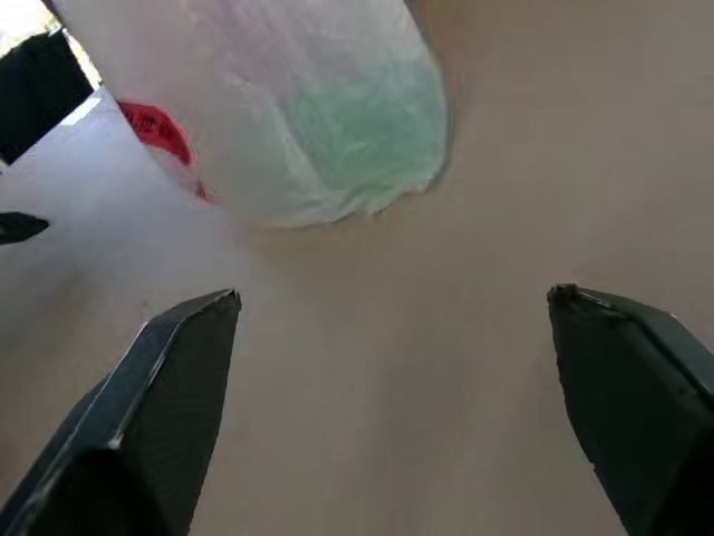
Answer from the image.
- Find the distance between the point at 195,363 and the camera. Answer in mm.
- 75 millimetres
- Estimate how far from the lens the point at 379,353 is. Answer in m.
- 0.175 metres
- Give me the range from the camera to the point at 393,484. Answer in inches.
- 5.4 inches
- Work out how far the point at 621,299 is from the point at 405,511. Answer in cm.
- 9.0 centimetres
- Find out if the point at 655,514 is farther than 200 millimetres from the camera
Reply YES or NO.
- NO
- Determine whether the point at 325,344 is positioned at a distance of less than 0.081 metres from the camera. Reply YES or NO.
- NO
